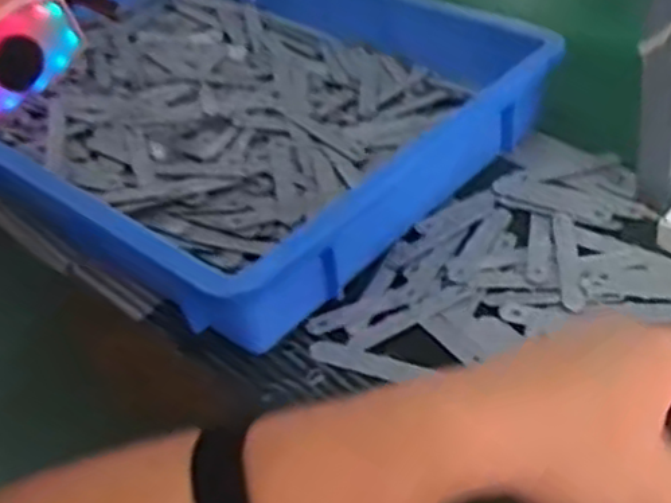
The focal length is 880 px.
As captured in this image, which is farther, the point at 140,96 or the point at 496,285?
the point at 140,96

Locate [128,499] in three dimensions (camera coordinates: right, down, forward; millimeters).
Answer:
(-78, 94, 354)

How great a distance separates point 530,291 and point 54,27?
523 millimetres

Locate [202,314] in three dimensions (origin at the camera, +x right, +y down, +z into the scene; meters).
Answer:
(-0.084, 0.039, 0.580)

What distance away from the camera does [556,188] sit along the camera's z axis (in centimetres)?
67.4

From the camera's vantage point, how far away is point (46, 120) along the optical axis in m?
0.808

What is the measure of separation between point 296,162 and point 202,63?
0.212 m

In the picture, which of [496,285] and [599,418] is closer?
[599,418]

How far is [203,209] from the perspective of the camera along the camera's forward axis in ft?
2.243

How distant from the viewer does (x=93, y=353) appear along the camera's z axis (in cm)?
203.7

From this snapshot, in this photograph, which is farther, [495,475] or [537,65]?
[537,65]

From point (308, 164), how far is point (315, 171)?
0.044 feet

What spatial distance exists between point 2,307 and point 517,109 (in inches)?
61.53

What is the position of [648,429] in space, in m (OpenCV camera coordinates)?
(0.125, 0.071, 0.345)

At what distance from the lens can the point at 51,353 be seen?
199.9cm

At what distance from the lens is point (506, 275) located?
0.604 metres

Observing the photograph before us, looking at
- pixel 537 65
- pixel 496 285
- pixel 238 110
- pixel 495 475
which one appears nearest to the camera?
pixel 495 475

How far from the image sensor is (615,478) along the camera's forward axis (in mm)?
336

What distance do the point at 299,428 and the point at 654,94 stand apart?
1.178 feet

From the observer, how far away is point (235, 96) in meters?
0.815

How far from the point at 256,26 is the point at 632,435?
69.8 centimetres

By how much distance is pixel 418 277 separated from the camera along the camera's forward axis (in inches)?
24.46

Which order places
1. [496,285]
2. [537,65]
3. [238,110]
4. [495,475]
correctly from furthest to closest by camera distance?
[238,110] → [537,65] → [496,285] → [495,475]
